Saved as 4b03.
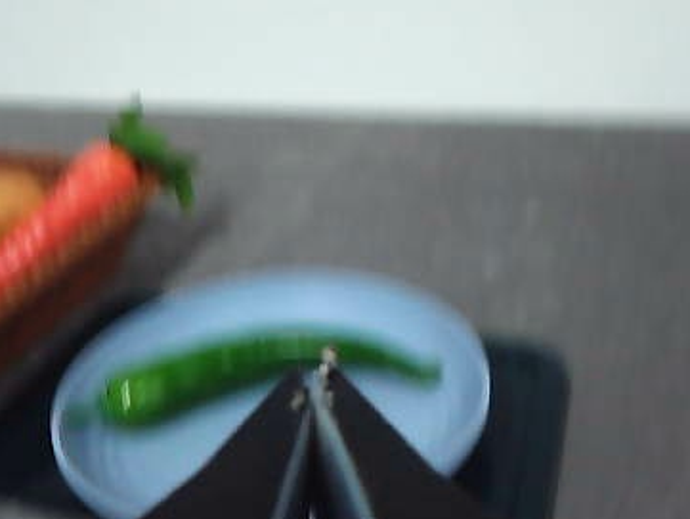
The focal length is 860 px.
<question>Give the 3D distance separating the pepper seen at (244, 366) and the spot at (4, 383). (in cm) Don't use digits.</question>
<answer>fourteen centimetres</answer>
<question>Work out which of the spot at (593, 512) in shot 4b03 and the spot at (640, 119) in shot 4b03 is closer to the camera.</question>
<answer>the spot at (593, 512) in shot 4b03</answer>
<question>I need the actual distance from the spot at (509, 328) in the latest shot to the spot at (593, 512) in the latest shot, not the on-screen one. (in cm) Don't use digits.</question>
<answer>thirteen centimetres</answer>
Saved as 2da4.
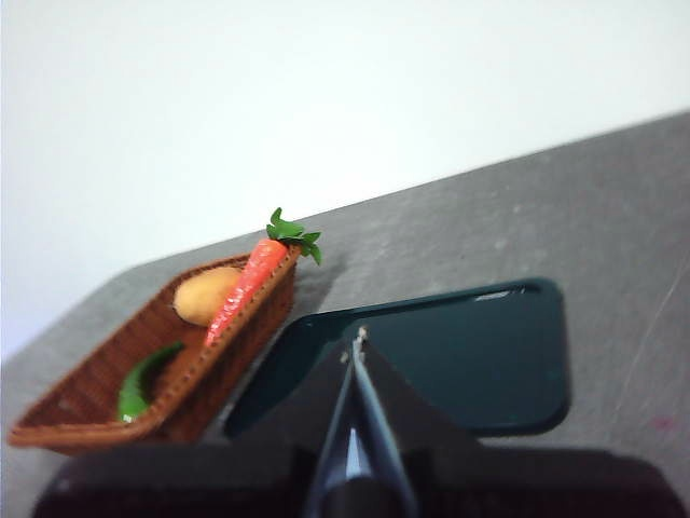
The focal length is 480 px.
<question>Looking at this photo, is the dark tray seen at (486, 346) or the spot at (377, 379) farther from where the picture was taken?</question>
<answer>the dark tray seen at (486, 346)</answer>
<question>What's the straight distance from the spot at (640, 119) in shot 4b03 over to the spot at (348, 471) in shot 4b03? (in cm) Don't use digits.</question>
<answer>sixty-eight centimetres</answer>
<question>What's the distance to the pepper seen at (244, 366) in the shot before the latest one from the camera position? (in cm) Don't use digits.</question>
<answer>forty-one centimetres</answer>
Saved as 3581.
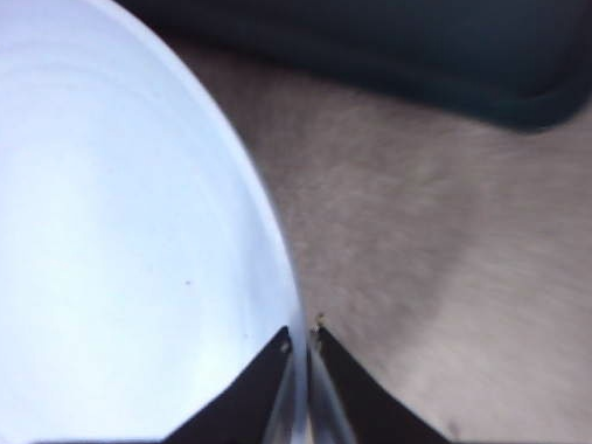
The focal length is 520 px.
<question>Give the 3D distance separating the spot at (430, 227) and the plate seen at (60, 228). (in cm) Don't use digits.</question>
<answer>fourteen centimetres</answer>
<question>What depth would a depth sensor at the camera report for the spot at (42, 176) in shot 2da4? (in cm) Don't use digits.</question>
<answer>ninety-four centimetres</answer>
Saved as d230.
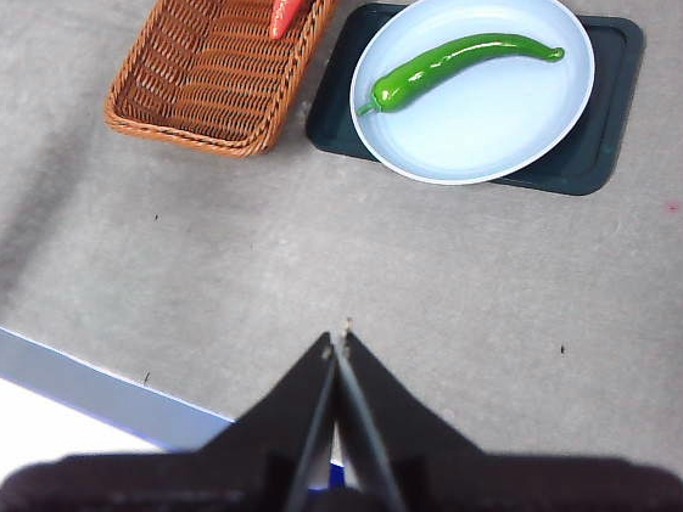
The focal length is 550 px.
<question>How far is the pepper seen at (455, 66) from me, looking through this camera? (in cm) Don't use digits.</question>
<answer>forty-seven centimetres</answer>
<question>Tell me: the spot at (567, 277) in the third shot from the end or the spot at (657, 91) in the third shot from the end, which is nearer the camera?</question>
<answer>the spot at (567, 277) in the third shot from the end</answer>
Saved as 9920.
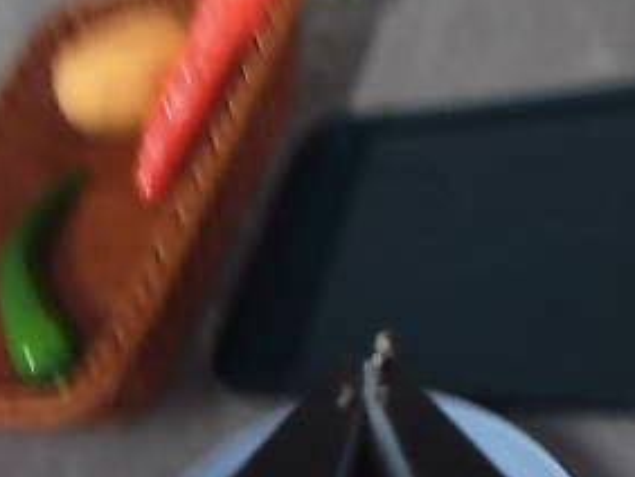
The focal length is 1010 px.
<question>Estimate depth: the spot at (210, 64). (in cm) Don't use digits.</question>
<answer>fifty centimetres</answer>
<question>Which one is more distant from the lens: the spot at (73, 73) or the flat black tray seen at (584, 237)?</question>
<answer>the spot at (73, 73)</answer>
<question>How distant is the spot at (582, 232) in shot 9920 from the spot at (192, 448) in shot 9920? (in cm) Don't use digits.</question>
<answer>nineteen centimetres</answer>
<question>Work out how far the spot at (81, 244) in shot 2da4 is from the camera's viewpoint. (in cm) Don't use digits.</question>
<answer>one hundred one centimetres</answer>
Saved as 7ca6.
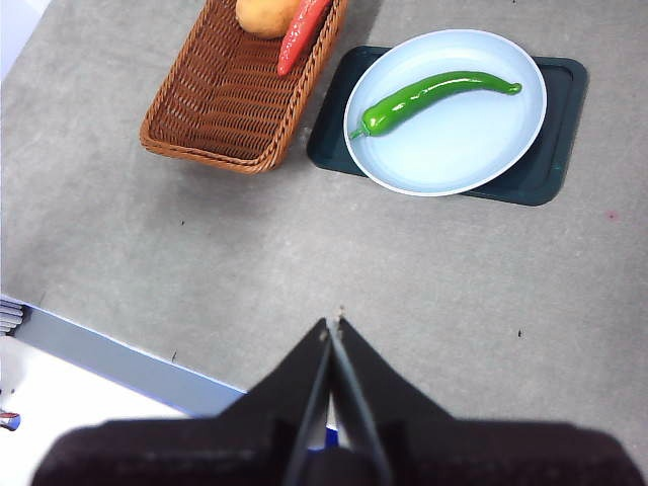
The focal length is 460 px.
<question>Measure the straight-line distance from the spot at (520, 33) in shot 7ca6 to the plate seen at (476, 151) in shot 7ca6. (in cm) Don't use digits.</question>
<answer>fifteen centimetres</answer>
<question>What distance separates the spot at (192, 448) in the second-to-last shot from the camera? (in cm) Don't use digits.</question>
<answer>forty-four centimetres</answer>
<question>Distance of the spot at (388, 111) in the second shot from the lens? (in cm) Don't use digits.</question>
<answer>seventy-one centimetres</answer>
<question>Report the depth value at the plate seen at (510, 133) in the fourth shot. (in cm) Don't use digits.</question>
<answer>forty-five centimetres</answer>
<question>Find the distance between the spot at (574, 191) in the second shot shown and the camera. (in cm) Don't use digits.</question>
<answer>fifty-four centimetres</answer>
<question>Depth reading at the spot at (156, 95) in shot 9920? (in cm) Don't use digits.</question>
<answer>fifty-three centimetres</answer>
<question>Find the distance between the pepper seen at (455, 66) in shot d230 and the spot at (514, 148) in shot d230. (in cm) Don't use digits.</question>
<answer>nine centimetres</answer>
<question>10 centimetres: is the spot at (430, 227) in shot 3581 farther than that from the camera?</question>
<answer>yes</answer>
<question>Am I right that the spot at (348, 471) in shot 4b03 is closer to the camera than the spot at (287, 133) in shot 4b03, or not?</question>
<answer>yes</answer>
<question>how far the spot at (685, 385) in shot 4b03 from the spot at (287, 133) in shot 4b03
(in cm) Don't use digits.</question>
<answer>forty-three centimetres</answer>
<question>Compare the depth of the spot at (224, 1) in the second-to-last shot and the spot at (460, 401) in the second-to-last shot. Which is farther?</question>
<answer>the spot at (224, 1) in the second-to-last shot</answer>
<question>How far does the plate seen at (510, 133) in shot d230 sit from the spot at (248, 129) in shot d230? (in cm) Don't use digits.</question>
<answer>twenty-four centimetres</answer>
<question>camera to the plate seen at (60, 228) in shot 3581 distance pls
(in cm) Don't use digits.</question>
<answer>eighteen centimetres</answer>
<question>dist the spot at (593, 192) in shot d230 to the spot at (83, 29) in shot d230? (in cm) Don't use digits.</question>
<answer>sixty-one centimetres</answer>
